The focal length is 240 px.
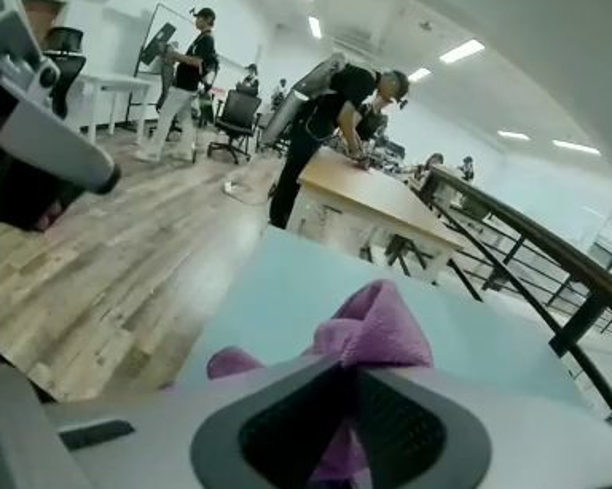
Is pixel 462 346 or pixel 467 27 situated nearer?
pixel 462 346

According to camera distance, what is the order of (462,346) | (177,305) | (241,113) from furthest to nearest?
1. (241,113)
2. (177,305)
3. (462,346)

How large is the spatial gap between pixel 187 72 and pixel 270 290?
2946mm

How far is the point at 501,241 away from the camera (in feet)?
6.830

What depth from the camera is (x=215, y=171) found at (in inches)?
114.94

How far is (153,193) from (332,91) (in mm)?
1765

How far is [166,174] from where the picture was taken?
2.419 metres

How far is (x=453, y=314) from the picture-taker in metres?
0.456

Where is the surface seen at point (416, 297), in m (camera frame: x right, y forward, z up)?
(0.232, 0.469, -0.115)

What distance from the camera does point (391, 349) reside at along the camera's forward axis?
0.095 meters

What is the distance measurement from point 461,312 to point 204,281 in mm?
1368

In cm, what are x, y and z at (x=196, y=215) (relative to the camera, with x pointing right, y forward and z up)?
(-92.4, 197.6, 23.4)

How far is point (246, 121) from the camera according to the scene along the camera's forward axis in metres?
3.514

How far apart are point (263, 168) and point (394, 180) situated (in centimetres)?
231.1

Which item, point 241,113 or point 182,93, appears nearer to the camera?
point 182,93

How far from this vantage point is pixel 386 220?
0.973 metres

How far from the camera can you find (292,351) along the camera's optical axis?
0.926ft

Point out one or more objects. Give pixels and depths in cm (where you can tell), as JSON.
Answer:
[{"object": "wooden desk", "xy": [384, 198]}, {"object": "person", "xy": [341, 123], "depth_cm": 148.9}]
